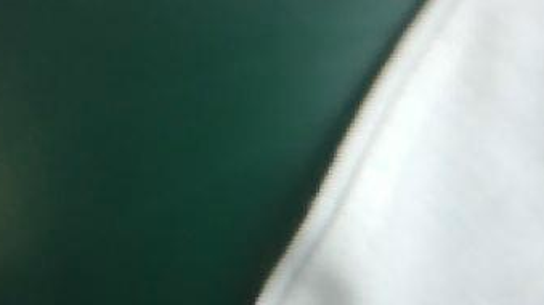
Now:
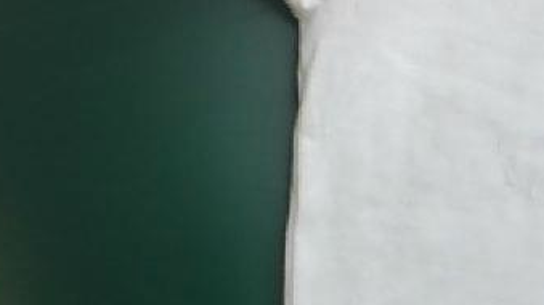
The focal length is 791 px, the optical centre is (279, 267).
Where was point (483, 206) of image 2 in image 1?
out of view
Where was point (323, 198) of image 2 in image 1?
out of view
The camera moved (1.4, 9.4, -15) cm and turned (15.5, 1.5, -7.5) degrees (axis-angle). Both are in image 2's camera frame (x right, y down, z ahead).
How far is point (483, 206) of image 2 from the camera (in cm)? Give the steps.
Match in image 1: out of view, so can't triangulate
Depth ≈ 26.7 cm
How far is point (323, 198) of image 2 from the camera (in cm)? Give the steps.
Match in image 1: out of view, so can't triangulate
Depth ≈ 26.6 cm
